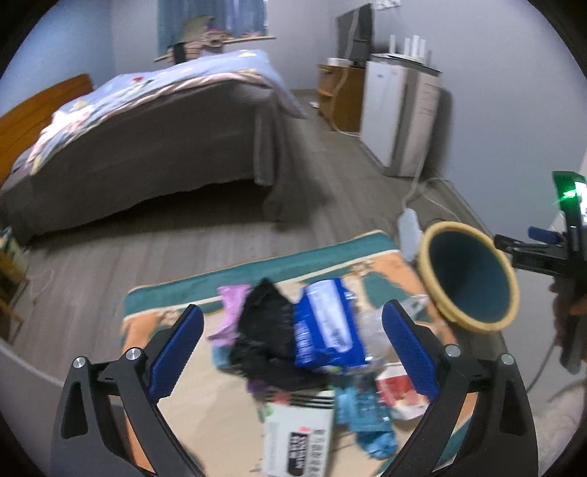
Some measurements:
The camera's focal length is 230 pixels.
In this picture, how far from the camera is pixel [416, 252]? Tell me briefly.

0.619 m or so.

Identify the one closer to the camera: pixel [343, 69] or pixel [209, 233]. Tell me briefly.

I'd say pixel [209, 233].

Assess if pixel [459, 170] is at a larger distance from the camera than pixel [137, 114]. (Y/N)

Y

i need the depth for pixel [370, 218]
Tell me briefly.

Approximately 0.819 m.

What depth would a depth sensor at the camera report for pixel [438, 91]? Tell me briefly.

Looks like 0.702 m.

